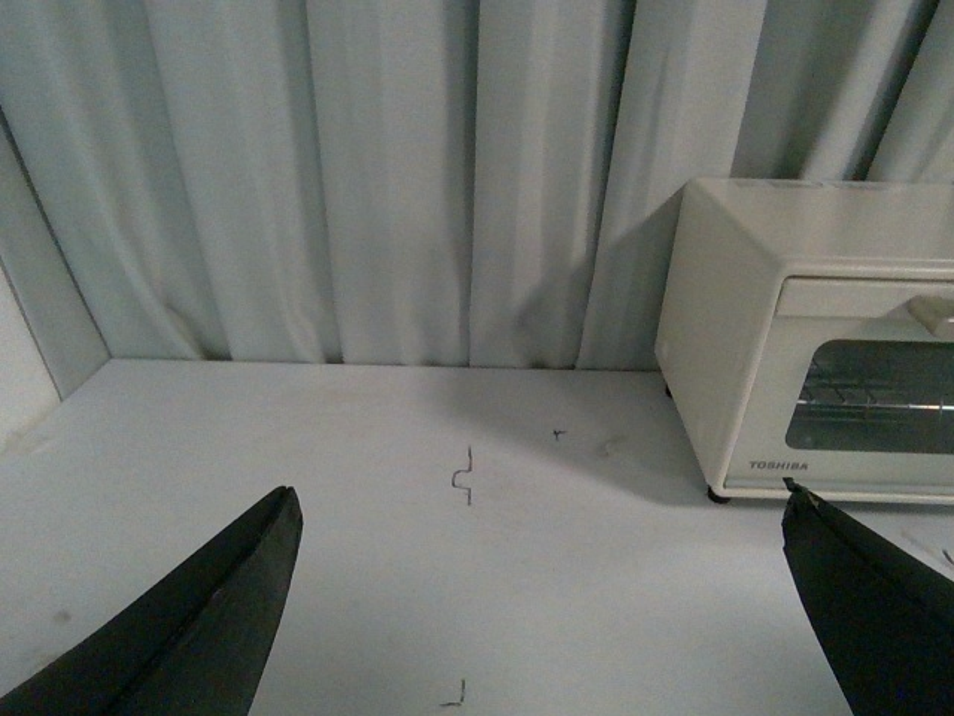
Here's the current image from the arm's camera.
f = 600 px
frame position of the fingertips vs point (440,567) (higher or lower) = Higher.
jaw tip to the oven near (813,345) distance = 12.8 in.
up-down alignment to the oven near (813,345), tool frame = 3.9 in down.
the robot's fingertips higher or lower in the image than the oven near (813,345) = Lower.
